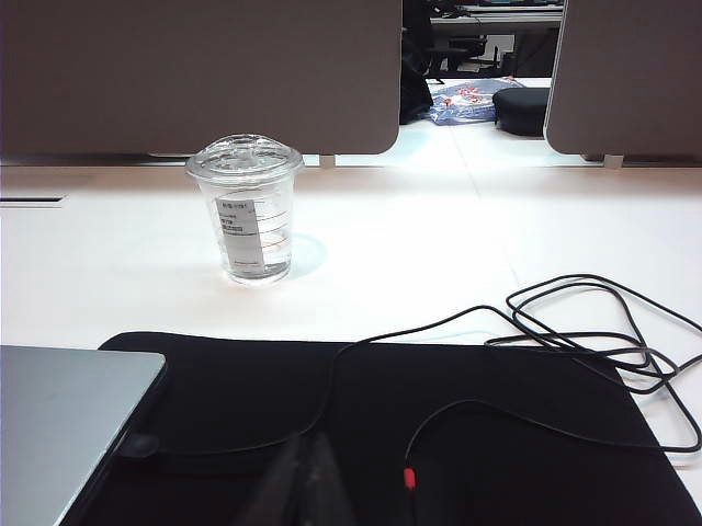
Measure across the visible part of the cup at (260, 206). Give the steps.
Actual size ≈ 13.3 cm
Endpoints: (233, 135), (286, 273)
Size in pixels = sqrt((286 - 233)^2 + (273 - 135)^2) = 148 px
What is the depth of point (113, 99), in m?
0.697
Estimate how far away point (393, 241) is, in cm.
52.6
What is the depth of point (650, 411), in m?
0.315
